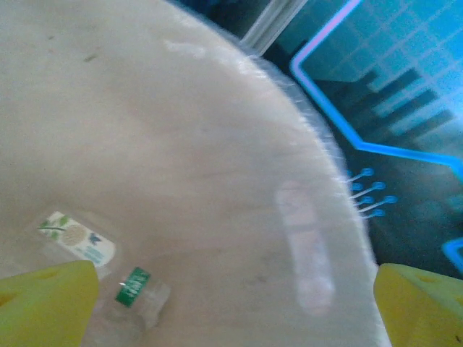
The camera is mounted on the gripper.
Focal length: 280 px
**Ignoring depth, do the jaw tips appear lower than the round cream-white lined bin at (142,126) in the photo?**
Yes.

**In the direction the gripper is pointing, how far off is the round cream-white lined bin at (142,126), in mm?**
Approximately 133 millimeters.

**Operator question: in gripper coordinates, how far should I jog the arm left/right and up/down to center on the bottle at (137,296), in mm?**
The in-plane displacement from the gripper axis to the bottle at (137,296) amounts to 109 millimeters to the left and 192 millimeters down.

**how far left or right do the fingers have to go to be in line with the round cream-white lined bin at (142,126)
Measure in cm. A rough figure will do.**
Approximately 7 centimeters to the left.

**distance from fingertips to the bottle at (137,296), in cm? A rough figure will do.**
The fingertips are 27 centimeters from the bottle at (137,296).

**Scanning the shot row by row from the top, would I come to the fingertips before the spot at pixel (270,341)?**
Yes.

